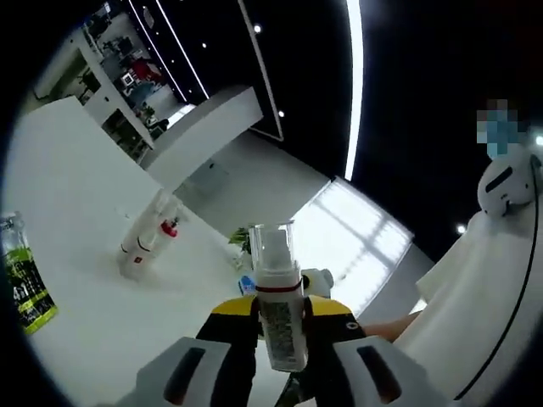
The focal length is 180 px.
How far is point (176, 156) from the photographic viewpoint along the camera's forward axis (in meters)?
2.189

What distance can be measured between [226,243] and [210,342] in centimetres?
144.5

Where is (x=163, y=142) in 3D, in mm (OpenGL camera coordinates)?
(-1728, 1082, -2099)

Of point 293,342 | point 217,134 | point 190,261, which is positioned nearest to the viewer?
point 293,342

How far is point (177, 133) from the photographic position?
209.8 centimetres

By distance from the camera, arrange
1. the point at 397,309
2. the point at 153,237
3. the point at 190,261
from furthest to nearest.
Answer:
1. the point at 397,309
2. the point at 190,261
3. the point at 153,237

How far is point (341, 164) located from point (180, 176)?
262.2 centimetres

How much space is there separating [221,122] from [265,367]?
9.389ft

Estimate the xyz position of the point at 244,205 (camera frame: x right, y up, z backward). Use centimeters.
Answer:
(-57.6, 15.1, -293.6)

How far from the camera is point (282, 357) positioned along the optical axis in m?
0.097

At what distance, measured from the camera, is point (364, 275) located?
220.7cm

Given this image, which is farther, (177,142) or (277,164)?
(277,164)

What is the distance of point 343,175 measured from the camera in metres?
2.868

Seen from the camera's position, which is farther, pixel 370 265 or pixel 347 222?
pixel 347 222

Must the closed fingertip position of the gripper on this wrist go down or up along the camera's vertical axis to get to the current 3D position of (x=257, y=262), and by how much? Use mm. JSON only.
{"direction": "up", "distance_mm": 22}

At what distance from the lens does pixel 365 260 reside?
2.299 metres

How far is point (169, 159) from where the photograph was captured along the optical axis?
213.6 centimetres

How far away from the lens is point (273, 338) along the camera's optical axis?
0.098 metres

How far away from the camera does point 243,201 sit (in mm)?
2968

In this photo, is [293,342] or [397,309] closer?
[293,342]

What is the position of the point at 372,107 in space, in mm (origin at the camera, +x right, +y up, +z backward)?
(1078, 1242, -1594)

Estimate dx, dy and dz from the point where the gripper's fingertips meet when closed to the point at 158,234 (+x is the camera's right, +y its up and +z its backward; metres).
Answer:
(-0.223, 0.014, -0.153)

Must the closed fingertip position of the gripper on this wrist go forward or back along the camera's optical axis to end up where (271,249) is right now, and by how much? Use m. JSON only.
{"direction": "back", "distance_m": 0.023}

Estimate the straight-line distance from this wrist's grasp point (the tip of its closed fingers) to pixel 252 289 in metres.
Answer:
0.709

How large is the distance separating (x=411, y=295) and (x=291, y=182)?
268.7 cm

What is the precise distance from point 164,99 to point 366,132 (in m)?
5.746

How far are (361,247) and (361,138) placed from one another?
5.033 ft
